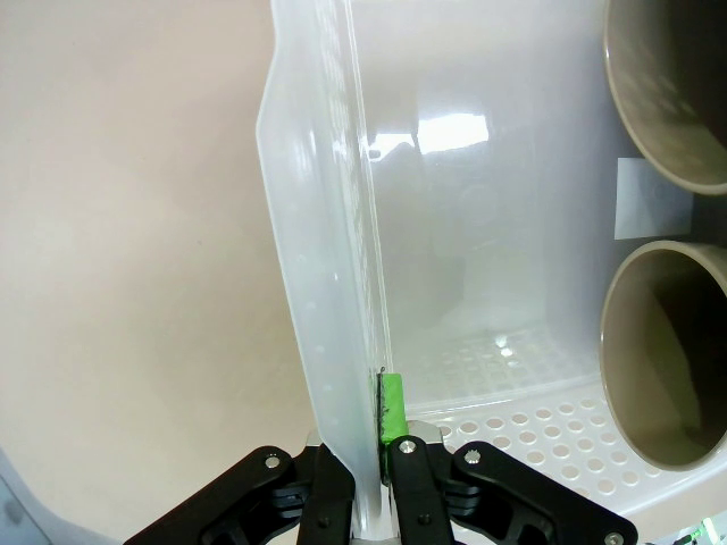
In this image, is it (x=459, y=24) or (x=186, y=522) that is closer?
(x=186, y=522)

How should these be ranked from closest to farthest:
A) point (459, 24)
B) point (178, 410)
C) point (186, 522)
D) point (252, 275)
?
1. point (186, 522)
2. point (459, 24)
3. point (252, 275)
4. point (178, 410)

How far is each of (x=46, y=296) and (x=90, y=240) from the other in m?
0.073

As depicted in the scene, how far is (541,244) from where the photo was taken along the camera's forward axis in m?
0.190

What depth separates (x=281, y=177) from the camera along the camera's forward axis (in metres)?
0.074

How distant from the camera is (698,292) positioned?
0.552 feet

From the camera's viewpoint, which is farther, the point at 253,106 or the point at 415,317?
the point at 415,317

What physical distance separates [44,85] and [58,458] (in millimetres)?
341

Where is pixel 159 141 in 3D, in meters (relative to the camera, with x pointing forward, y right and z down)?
(0.182, -0.103, -0.069)

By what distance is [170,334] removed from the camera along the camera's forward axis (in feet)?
0.731

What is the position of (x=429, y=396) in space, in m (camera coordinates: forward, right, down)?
(0.221, 0.037, 0.066)

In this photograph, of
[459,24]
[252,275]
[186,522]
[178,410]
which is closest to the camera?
[186,522]

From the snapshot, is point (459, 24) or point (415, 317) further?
point (415, 317)

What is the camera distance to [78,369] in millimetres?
247

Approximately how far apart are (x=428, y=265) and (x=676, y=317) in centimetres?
13.9

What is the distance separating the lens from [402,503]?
0.079 m

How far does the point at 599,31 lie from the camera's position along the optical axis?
5.95 inches

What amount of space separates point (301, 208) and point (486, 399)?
0.601 ft

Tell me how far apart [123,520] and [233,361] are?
0.937 feet

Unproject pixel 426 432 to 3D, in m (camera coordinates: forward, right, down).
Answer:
(0.112, 0.018, 0.044)

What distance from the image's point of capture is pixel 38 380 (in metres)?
0.263

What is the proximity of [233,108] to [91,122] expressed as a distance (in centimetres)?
9.1

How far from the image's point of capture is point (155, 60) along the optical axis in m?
0.166
